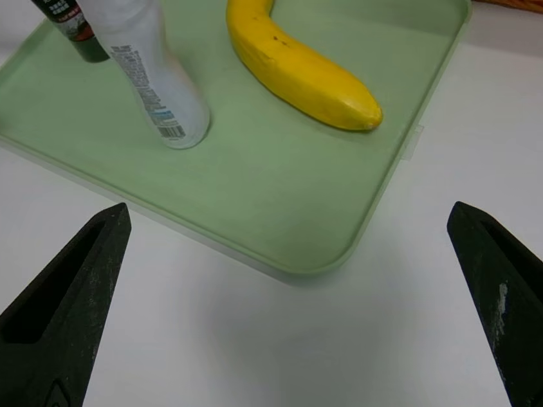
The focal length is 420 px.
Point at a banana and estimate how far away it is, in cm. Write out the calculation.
Position in the image: (318, 87)
Edges: (274, 93), (314, 51)
Apparent size = sqrt((314 - 274)^2 + (93 - 51)^2) = 58 px
Actual size ≈ 4.0 cm
Distance from the camera = focal length * actual size / apparent size = 420 * 4.0 / 58 = 29.0 cm
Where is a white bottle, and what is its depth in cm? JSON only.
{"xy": [127, 23], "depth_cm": 22.3}
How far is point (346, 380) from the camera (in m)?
0.231
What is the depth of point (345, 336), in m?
0.241
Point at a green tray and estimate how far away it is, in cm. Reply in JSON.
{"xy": [272, 188], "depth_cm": 29.0}
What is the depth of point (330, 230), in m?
0.268
